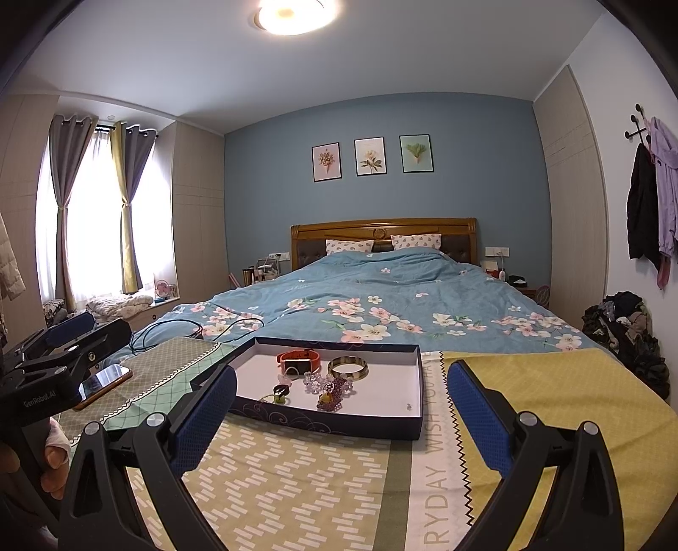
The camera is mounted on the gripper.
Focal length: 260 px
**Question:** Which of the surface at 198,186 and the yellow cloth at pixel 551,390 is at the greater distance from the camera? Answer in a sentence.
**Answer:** In terms of distance to the camera, between the surface at 198,186 and the yellow cloth at pixel 551,390 the larger belongs to the surface at 198,186.

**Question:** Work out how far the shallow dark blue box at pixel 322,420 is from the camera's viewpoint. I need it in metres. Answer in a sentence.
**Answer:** The shallow dark blue box at pixel 322,420 sits 0.25 m from the camera.

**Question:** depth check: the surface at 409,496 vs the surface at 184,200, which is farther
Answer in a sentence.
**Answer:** From the camera's viewpoint, the farther of the surface at 409,496 and the surface at 184,200 is the surface at 184,200.

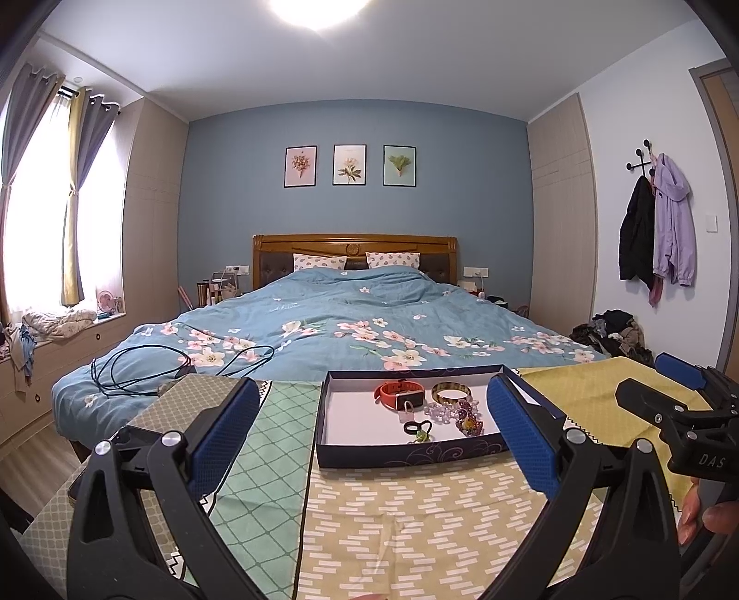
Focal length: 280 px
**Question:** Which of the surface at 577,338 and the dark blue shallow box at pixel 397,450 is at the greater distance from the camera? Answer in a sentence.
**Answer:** In terms of distance to the camera, between the surface at 577,338 and the dark blue shallow box at pixel 397,450 the larger belongs to the surface at 577,338.

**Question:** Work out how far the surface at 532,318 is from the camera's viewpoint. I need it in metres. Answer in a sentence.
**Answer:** The surface at 532,318 sits 2.54 m from the camera.

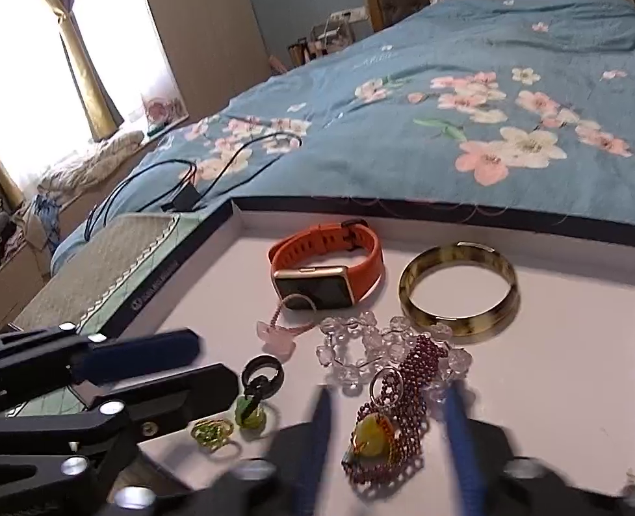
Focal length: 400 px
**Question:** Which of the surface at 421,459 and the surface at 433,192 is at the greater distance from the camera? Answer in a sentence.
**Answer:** In terms of distance to the camera, between the surface at 421,459 and the surface at 433,192 the larger belongs to the surface at 433,192.

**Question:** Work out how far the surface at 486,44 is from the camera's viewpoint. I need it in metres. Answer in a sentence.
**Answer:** The surface at 486,44 sits 0.93 m from the camera.

